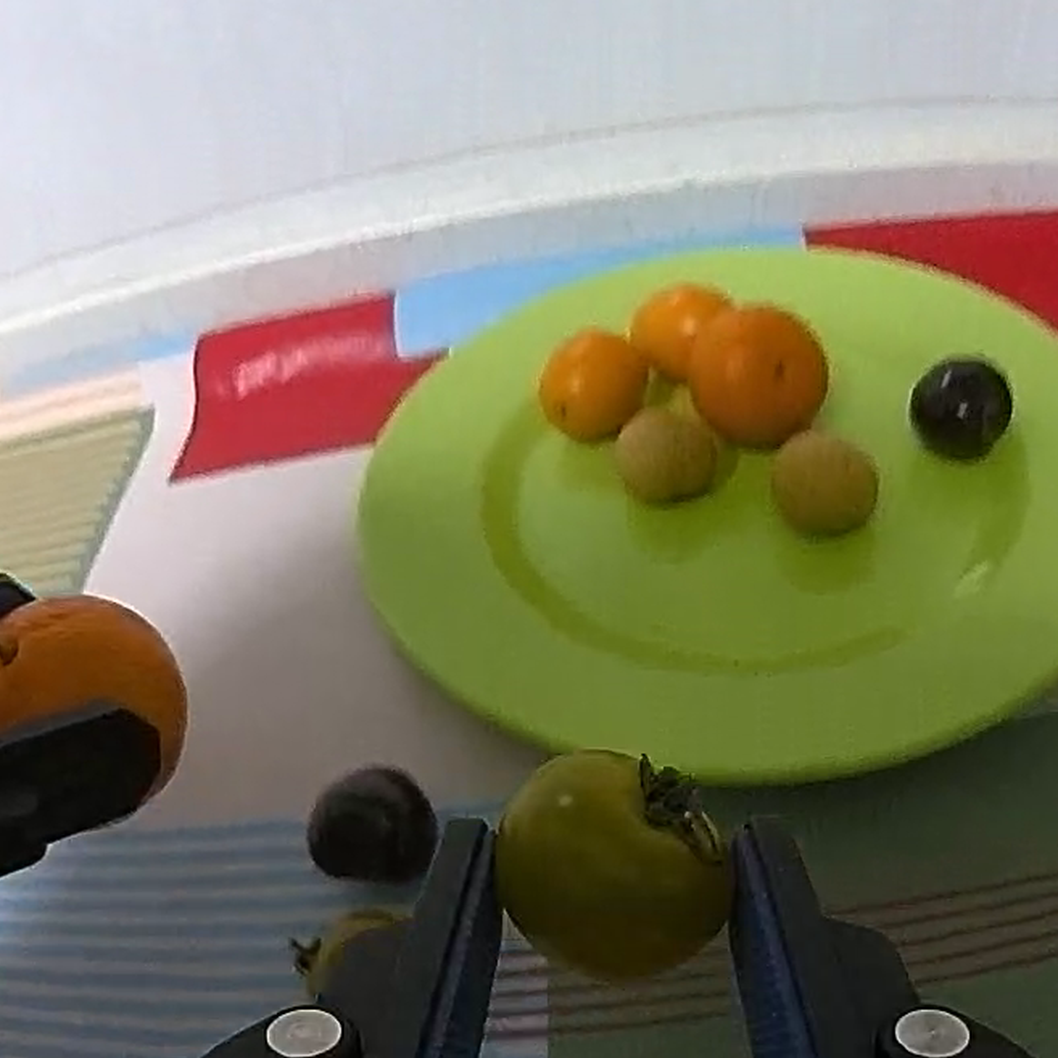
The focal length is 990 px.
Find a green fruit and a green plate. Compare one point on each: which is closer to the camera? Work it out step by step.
Green fruit: pixel (612, 863), depth ≈ 10.4 cm
Green plate: pixel (701, 638), depth ≈ 24.3 cm
Comparison: 10.4 < 24.3
Closer to the camera: green fruit
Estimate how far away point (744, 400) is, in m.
0.27
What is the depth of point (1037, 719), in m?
0.22
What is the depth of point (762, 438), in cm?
27.7
